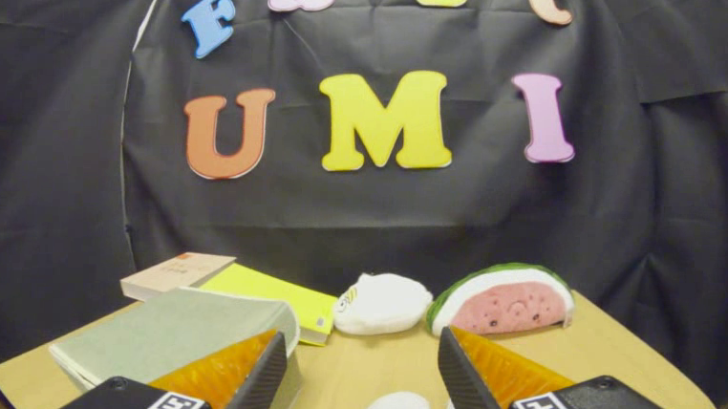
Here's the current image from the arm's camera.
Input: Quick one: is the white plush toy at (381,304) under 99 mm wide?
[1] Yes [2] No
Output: [2] No
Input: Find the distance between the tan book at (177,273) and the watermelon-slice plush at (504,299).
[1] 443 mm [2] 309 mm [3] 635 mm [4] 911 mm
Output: [3] 635 mm
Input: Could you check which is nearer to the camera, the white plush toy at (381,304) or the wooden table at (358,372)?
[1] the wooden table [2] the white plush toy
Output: [1] the wooden table
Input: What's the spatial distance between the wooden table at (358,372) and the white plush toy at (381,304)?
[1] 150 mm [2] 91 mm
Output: [1] 150 mm
